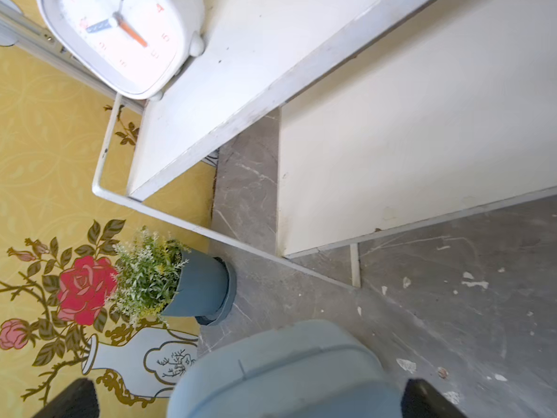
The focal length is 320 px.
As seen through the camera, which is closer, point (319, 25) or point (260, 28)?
point (319, 25)

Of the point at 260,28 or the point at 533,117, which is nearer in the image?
the point at 260,28

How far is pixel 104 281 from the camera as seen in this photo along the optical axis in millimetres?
625

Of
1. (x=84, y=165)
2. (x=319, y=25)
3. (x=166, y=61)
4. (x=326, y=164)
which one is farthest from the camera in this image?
(x=84, y=165)

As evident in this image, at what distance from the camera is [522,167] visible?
0.748 feet

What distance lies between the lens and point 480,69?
0.270 m

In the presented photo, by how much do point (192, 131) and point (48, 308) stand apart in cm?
55.6

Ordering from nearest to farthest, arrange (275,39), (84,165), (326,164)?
(275,39) < (326,164) < (84,165)

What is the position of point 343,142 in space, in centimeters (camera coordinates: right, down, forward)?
(6.5, -6.3, 33.9)

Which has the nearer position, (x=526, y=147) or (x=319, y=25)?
(x=319, y=25)

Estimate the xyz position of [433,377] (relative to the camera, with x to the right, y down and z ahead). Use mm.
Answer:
(164, 169, 361)

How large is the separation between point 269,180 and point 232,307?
0.246m

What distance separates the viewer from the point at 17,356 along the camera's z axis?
483 mm

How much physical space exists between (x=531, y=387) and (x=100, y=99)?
2.835ft

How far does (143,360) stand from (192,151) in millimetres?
614

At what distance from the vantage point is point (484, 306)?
0.354 m

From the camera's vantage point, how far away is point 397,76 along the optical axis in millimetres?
321

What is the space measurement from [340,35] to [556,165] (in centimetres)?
17.8

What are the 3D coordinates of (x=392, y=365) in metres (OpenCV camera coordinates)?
(0.132, 0.173, 0.390)

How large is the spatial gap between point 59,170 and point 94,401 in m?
0.666

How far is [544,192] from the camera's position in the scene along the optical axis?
0.218 metres

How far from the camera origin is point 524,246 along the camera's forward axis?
35.1 centimetres

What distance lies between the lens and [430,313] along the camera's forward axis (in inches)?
15.13
